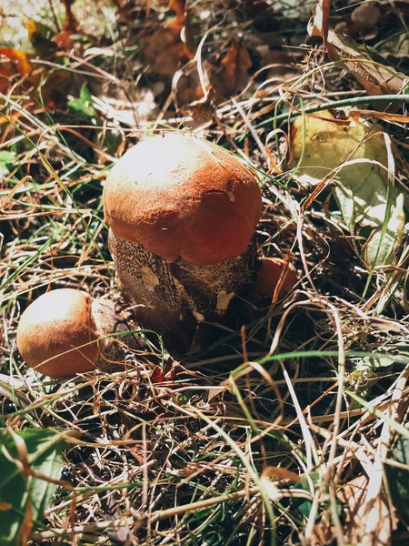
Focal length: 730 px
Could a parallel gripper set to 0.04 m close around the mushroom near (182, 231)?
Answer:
no
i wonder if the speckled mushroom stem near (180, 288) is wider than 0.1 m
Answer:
no
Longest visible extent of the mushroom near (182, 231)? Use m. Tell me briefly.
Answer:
Roughly 0.099 m at its longest.
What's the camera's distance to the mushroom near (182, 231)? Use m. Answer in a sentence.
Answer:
I'd estimate 0.325 m.
